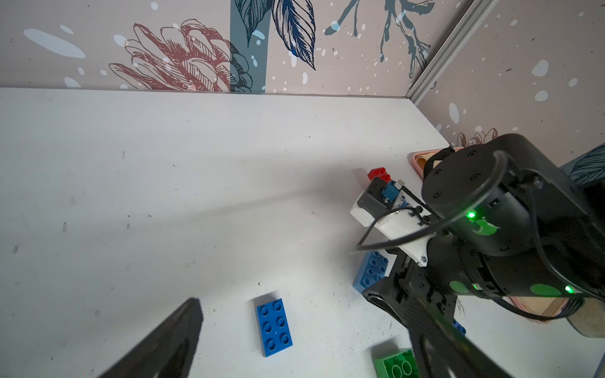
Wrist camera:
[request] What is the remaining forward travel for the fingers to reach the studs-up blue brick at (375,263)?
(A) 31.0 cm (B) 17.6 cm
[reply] (B) 17.6 cm
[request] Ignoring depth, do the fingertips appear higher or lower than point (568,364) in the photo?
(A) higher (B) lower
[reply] (A) higher
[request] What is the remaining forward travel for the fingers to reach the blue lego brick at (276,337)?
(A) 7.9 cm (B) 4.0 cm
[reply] (A) 7.9 cm
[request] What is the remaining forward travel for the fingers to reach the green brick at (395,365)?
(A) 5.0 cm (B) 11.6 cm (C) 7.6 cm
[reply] (C) 7.6 cm
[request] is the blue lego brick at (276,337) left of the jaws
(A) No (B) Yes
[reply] (B) Yes
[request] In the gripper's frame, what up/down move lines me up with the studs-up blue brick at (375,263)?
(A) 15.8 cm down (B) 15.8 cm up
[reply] (A) 15.8 cm down
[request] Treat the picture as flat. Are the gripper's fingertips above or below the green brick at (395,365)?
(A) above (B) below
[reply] (A) above
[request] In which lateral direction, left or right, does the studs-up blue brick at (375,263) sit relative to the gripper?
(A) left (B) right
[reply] (B) right
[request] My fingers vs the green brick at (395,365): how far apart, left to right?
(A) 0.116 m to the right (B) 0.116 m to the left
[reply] (A) 0.116 m to the right
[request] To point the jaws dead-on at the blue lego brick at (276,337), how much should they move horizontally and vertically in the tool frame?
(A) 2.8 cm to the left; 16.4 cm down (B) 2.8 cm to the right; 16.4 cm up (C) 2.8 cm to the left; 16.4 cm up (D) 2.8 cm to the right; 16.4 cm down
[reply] (A) 2.8 cm to the left; 16.4 cm down
